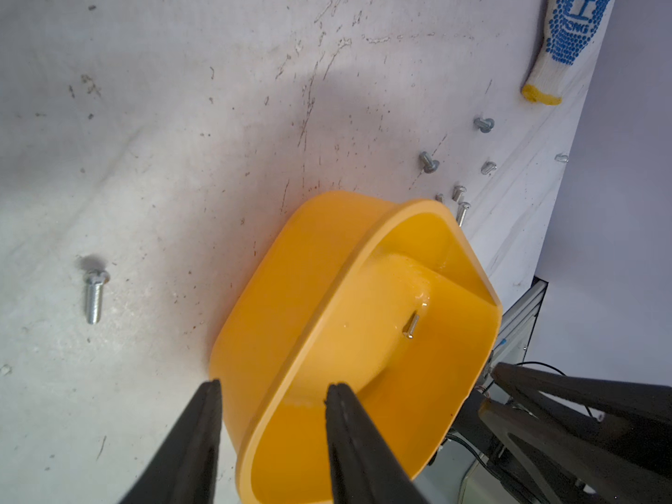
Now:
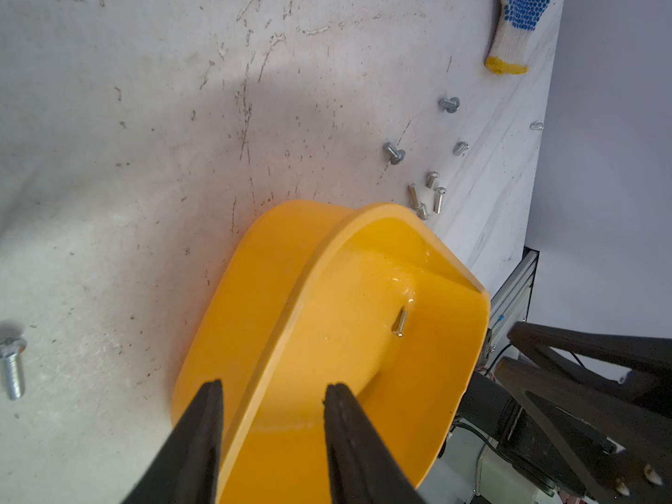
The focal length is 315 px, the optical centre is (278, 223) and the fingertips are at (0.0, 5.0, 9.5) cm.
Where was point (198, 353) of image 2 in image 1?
[242, 313]
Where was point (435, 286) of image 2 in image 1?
[450, 294]
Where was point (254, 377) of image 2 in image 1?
[296, 346]
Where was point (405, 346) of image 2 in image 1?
[413, 348]
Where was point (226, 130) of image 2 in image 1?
[290, 118]
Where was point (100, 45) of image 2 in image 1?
[205, 29]
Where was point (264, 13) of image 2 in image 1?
[337, 18]
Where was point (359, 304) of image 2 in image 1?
[377, 300]
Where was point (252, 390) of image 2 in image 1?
[292, 359]
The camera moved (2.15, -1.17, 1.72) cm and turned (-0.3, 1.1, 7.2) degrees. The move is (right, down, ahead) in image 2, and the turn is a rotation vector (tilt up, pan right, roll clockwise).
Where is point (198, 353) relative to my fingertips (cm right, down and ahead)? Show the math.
Same point in image 1: (242, 313)
Lens distortion: small
Corrected for the turn = (242, 313) rotated by (0.3, -1.1, -7.2) degrees = (247, 316)
Shift in x = 247 - 198 = 49 px
Pixels from centre = 247 - 278 = -31 px
Depth = (focal length * move right - pixels from centre * move ahead) / shift = (315 * 2.15 - (-31) * 1.72) / 49 = (677.25 - (-53.32)) / 49 = 730.57 / 49 = 14.9 cm
Right of the camera ≈ -3.8 cm
Down from the camera ≈ 5.8 cm
From the fingertips = (right, down, depth) - fingertips = (-3.8, 5.8, 14.9) - (0.0, 5.0, 9.5) = (-3.8, 0.8, 5.4) cm
Would the fingertips close on that exact spot? no
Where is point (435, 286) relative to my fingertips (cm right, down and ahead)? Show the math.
Same point in image 1: (450, 294)
Lens distortion: small
Corrected for the turn = (450, 294) rotated by (0.3, -1.1, -7.2) degrees = (449, 270)
Shift in y = 270 - 286 = -16 px
Pixels from centre = 270 - 223 = 47 px
Depth = (focal length * move down - pixels from centre * move ahead) / shift = (315 * (-1.17) - 47 * 1.72) / (-16) = (-368.55 - 80.84) / (-16) = -449.39 / (-16) = 28.1 cm
Right of the camera ≈ 14.1 cm
Down from the camera ≈ 5.3 cm
From the fingertips = (right, down, depth) - fingertips = (14.1, 5.3, 28.1) - (0.0, 5.0, 9.5) = (14.1, 0.3, 18.6) cm
Would the fingertips close on that exact spot? no
